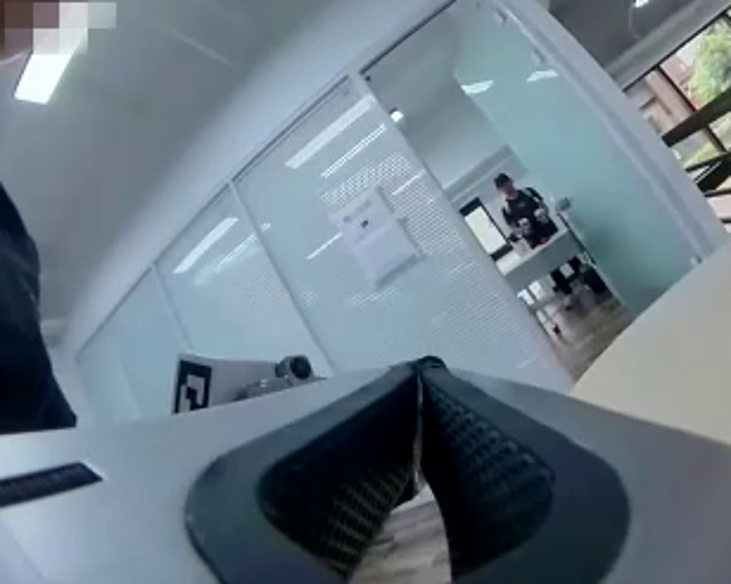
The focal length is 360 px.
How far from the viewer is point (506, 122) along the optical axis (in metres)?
2.15

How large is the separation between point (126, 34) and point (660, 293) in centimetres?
385.3

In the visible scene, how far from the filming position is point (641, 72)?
2.92 metres

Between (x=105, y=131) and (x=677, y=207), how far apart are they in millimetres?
3981

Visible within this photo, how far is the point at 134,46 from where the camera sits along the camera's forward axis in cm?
195.3

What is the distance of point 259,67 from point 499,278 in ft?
6.42

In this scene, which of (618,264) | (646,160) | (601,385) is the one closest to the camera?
(601,385)

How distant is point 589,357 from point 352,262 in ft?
5.92

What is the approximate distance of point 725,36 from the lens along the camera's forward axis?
268.3 cm

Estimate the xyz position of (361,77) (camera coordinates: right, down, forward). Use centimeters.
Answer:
(-5.2, -117.2, 175.4)

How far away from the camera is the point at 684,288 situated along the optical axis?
1.811 ft

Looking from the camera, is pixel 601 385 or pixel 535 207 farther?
pixel 535 207

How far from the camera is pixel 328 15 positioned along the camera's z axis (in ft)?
5.74

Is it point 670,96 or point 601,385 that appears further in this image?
point 670,96

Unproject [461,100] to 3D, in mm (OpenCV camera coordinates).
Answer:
(781, -1560, 2602)

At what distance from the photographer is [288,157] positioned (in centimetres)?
202.4

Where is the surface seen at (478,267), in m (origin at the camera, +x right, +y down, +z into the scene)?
(0.547, -0.107, 1.718)

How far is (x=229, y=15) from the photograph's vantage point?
2.05 m

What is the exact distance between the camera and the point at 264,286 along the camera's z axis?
2.23 metres

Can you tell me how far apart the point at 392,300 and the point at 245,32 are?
6.671ft

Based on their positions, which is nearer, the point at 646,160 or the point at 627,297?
the point at 646,160

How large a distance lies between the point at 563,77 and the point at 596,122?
0.917 feet

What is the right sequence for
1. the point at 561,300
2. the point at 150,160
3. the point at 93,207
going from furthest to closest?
1. the point at 561,300
2. the point at 93,207
3. the point at 150,160
